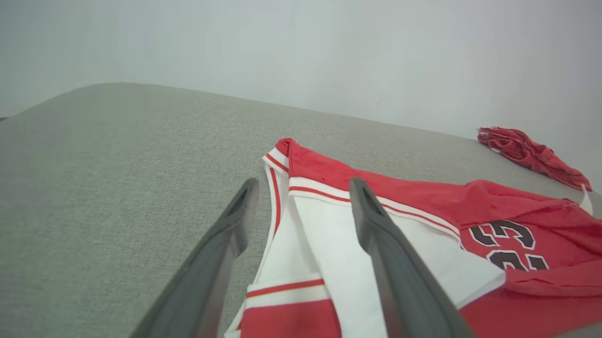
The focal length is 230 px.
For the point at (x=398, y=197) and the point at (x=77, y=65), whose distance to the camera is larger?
The point at (x=77, y=65)

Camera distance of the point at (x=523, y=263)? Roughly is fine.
8 in

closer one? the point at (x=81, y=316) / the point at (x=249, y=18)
The point at (x=81, y=316)

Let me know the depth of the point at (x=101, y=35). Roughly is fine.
19 in

